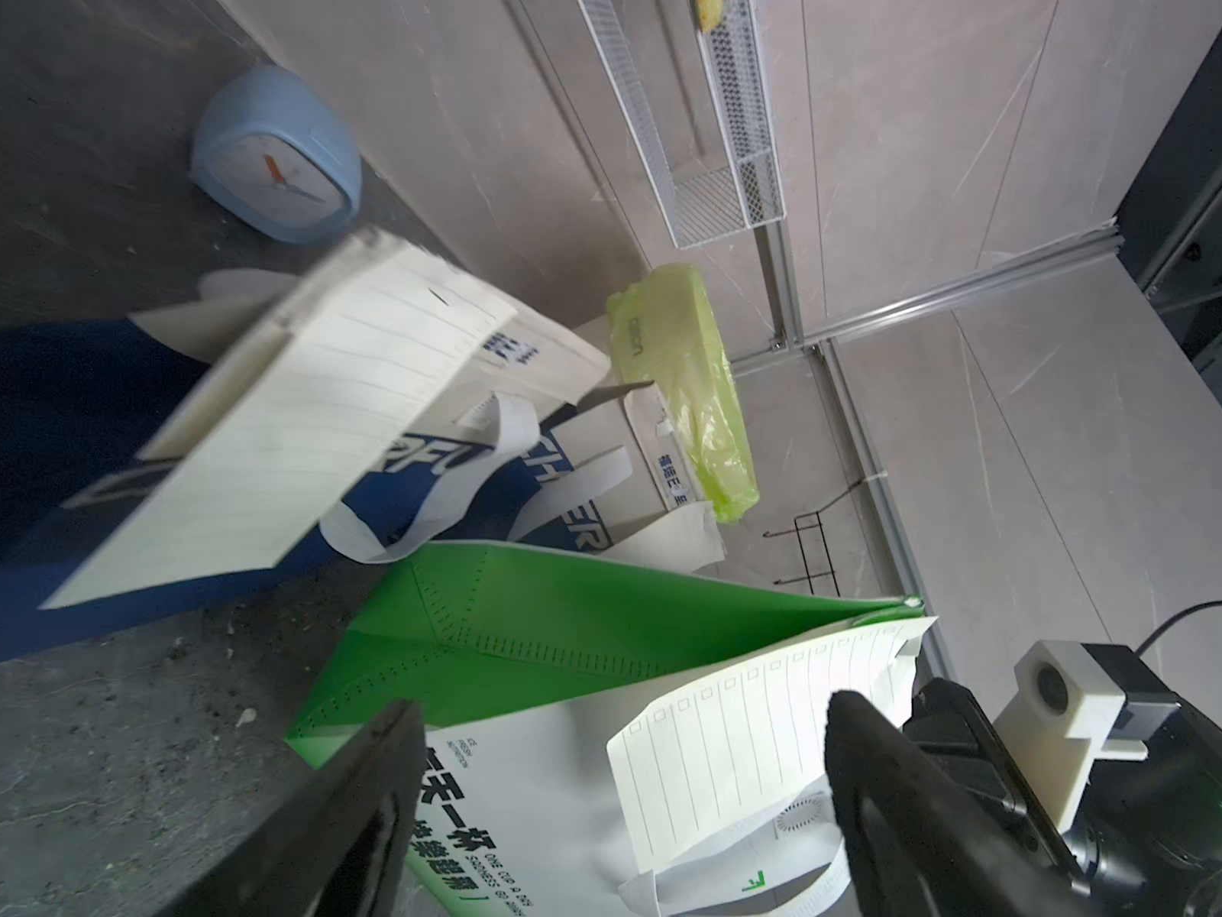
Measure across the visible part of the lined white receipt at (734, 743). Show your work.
Real span ≈ 12.7 cm
Edges: (622, 804), (899, 655)
Apparent span = sqrt((899 - 622)^2 + (804 - 655)^2) = 315 px
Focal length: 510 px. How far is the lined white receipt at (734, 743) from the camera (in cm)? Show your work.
Depth = focal length * real span / apparent span = 510 * 12.7 / 315 = 20.6 cm
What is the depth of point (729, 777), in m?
0.203
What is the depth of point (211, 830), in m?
0.284
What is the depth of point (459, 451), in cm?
26.7
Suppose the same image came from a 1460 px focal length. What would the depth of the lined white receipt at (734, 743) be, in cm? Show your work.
Depth = focal length * real span / apparent span = 1460 * 12.7 / 315 = 58.9 cm
